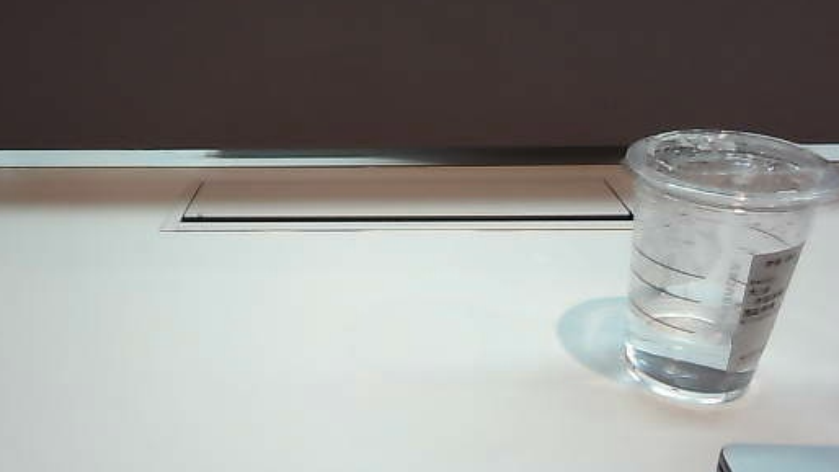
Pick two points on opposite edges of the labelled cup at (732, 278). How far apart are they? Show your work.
Actual size ≈ 14.2 cm
Opposite edges: (732, 131), (732, 399)
Size in the image = 399 - 131 = 268 px
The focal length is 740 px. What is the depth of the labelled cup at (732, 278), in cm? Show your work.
Distance from the camera = focal length · actual size / size in the image = 740 · 14.2 / 268 = 39.2 cm
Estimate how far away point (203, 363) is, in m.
0.448
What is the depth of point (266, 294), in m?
0.524
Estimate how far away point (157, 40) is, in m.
0.702
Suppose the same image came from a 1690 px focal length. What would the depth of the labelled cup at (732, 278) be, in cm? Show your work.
Distance from the camera = focal length · actual size / size in the image = 1690 · 14.2 / 268 = 89.5 cm
